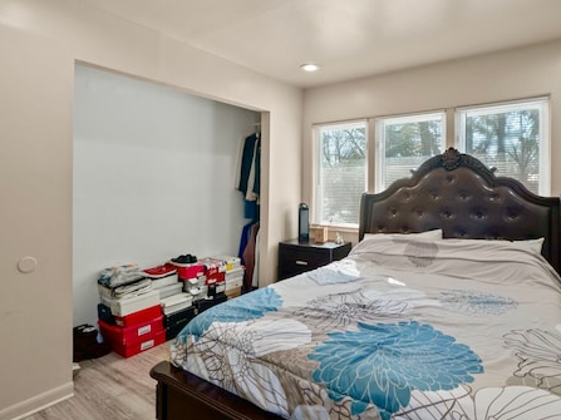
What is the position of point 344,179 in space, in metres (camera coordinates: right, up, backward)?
(0.71, 0.34, -3.81)

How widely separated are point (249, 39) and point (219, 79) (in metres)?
0.52

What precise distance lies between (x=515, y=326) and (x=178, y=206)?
3.18 metres

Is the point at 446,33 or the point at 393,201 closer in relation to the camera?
the point at 446,33

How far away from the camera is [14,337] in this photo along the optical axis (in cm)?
213

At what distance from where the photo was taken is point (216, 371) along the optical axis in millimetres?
1486

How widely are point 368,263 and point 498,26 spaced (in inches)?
76.0

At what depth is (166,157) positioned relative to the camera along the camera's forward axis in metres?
3.66

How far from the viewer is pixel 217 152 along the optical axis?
4138mm

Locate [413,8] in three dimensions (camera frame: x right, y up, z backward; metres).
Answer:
(0.85, 1.29, -2.13)

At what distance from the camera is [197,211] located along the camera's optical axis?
3984mm

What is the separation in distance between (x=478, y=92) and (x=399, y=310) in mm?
2209

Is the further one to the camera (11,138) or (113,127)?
(113,127)

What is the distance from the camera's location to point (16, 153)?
2.08m

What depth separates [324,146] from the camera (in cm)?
400

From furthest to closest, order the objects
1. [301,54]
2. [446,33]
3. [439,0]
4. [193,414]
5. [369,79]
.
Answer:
[369,79]
[301,54]
[446,33]
[439,0]
[193,414]

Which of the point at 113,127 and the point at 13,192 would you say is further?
the point at 113,127

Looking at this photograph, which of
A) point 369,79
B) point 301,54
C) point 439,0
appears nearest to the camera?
point 439,0

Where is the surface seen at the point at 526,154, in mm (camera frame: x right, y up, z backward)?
(1997, 449, -2696)

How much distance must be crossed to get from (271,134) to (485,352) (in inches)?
115

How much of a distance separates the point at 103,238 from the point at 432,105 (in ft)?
10.4

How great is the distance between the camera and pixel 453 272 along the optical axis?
90.0 inches

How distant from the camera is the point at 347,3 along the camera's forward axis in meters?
2.13
